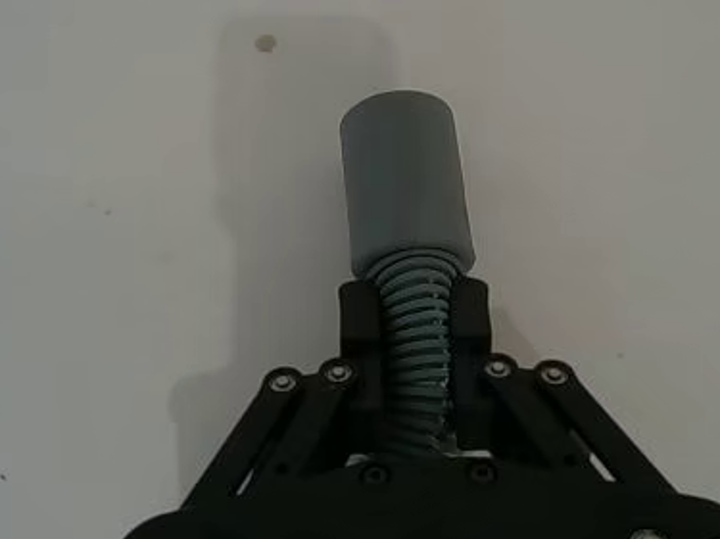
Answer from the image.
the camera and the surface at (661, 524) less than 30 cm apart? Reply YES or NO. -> YES
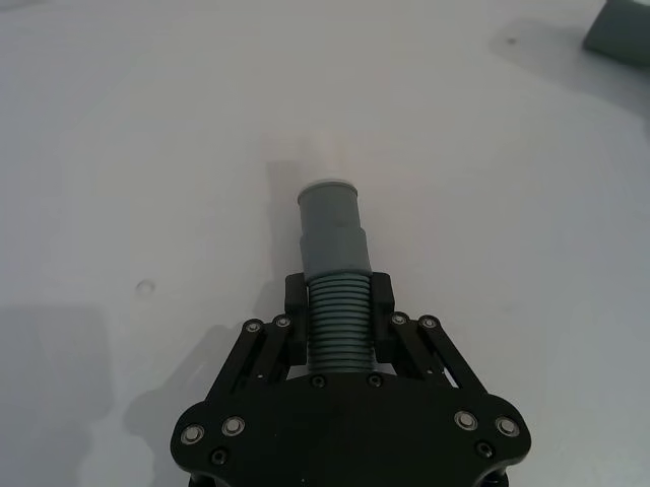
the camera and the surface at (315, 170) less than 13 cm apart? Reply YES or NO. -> NO
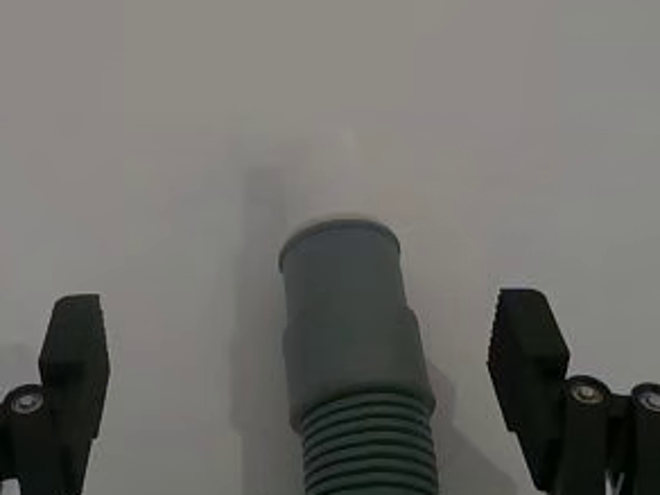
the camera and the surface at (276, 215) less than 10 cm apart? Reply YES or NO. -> NO
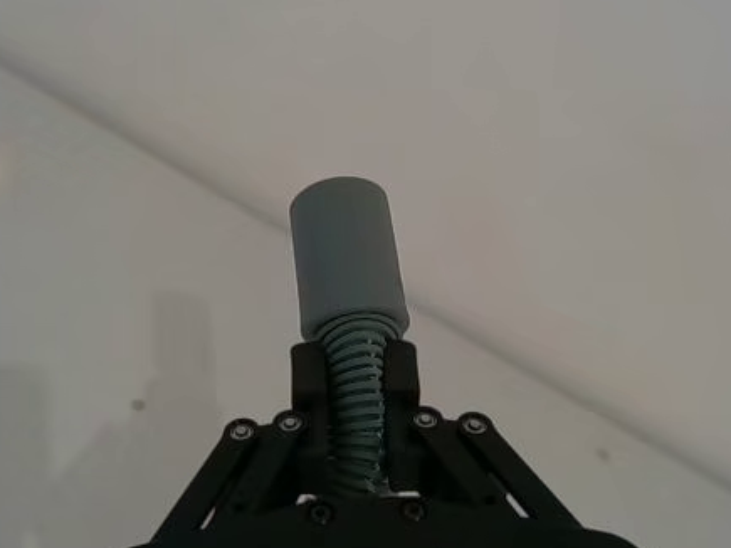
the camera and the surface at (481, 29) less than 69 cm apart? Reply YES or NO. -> YES
